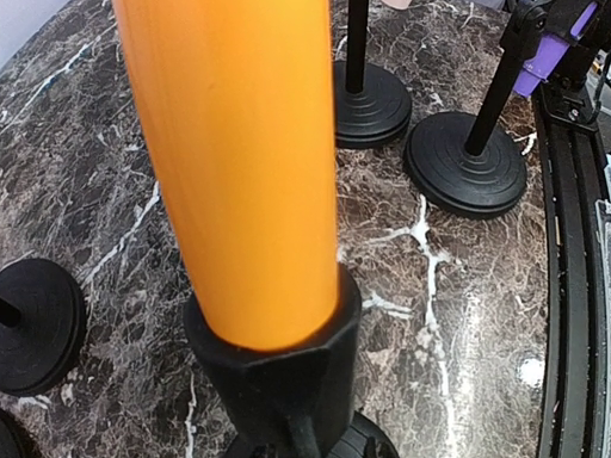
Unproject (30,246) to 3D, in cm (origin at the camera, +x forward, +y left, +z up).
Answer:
(30.4, 24.2, -1.3)

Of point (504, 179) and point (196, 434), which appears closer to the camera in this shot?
point (196, 434)

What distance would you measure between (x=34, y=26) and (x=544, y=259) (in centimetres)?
76.7

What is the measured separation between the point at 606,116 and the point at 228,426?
1.669ft

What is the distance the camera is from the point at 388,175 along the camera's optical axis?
13.18 inches

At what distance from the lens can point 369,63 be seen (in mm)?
384

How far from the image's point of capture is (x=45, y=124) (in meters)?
0.381

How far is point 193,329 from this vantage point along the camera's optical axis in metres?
0.078

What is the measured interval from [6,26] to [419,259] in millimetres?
662

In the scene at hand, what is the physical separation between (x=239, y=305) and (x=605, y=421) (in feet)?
1.004

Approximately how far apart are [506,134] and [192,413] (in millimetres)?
343

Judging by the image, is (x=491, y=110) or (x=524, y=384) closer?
(x=524, y=384)

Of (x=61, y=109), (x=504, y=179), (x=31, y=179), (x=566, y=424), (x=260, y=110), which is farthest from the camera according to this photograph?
(x=61, y=109)

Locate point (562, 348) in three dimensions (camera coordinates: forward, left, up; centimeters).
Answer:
(25.9, -19.5, -8.9)

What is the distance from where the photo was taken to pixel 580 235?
304mm

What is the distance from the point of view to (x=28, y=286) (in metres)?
0.268

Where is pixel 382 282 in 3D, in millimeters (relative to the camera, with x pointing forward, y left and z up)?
(286, -55, -38)

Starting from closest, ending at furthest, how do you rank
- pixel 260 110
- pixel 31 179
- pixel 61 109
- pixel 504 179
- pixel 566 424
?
pixel 260 110
pixel 566 424
pixel 504 179
pixel 31 179
pixel 61 109

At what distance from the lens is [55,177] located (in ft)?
1.122

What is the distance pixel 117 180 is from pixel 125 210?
3.6 cm

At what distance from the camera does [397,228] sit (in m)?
0.308

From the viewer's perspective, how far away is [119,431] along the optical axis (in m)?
0.232

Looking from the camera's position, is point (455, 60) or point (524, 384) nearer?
point (524, 384)
